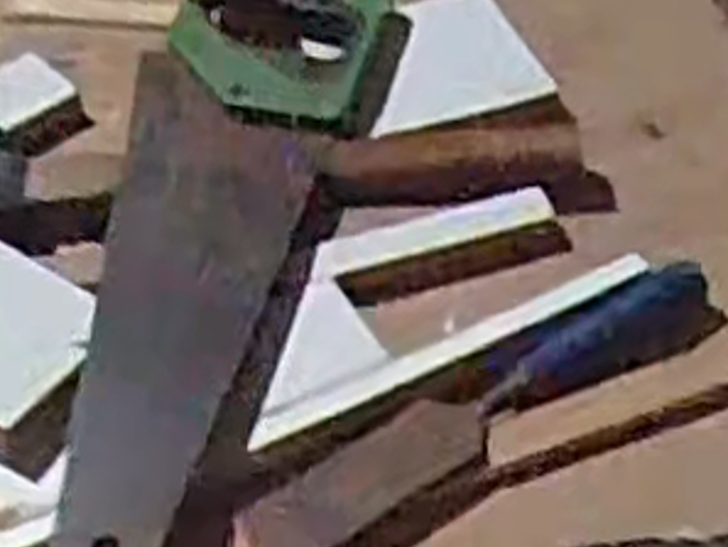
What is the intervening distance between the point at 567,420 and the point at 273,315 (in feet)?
0.459

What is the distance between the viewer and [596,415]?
2.478ft

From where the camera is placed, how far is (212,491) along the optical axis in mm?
705

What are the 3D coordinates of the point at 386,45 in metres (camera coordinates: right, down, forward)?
(0.012, -0.124, 0.918)

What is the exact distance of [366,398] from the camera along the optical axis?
0.746 metres

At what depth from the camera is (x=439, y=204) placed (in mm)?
835

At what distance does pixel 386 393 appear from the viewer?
748mm

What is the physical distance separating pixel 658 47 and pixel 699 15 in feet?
0.112

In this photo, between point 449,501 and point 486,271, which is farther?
point 486,271

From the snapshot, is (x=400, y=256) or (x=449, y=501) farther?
(x=400, y=256)

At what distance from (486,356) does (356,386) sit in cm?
6.3

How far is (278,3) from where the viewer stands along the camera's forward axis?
0.907 metres

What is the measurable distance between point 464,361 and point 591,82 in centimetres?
45.5

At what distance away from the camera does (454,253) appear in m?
0.814

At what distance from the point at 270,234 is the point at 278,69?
105 millimetres

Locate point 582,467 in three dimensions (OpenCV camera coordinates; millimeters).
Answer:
(95, 84, 747)

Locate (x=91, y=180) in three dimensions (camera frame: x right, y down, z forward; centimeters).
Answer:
(-13.1, -4.5, 81.3)

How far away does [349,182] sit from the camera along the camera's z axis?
0.831 metres

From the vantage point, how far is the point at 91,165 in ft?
2.678

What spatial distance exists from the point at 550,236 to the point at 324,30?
0.181 metres
